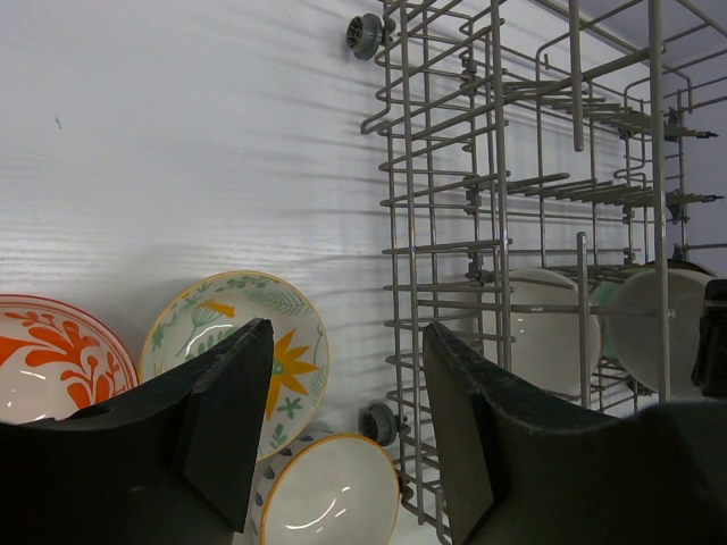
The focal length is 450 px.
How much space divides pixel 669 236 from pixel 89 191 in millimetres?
675

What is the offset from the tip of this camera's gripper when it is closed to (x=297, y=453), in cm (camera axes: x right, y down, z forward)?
(-4.2, 10.4, 15.5)

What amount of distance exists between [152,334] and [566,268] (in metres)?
0.433

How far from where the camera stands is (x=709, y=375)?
31.2 centimetres

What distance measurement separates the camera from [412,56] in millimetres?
418

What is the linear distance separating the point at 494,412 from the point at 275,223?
11.54 inches

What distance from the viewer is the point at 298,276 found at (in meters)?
0.352

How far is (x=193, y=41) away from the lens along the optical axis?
31.2cm

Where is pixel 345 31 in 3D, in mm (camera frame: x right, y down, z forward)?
(-18, -216, 385)

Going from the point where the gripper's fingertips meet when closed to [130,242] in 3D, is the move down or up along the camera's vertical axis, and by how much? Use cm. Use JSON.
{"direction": "up", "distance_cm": 4.0}

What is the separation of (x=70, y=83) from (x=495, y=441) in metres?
0.322

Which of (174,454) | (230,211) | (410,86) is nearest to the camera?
(174,454)

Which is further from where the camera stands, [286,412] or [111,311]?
[286,412]

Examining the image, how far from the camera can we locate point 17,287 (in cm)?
25.4

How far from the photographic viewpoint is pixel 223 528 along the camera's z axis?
99mm

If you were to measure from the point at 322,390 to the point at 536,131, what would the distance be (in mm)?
405

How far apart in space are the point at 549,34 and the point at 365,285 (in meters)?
0.409

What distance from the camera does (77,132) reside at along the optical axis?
0.273 m

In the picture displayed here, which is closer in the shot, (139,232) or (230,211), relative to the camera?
(139,232)

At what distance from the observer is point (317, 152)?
0.364 meters

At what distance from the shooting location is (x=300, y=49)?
358 mm

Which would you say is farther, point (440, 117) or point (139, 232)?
point (440, 117)

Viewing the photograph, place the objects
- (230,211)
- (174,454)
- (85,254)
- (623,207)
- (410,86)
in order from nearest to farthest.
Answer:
(174,454), (85,254), (230,211), (410,86), (623,207)

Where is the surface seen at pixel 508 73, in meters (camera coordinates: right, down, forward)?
(0.153, -0.223, 0.478)

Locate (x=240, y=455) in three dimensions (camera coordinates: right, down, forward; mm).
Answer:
(-32, 44, 111)

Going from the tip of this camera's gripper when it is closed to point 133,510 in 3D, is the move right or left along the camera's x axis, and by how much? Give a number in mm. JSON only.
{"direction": "left", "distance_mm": 29}

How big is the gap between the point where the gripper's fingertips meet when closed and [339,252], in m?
0.228
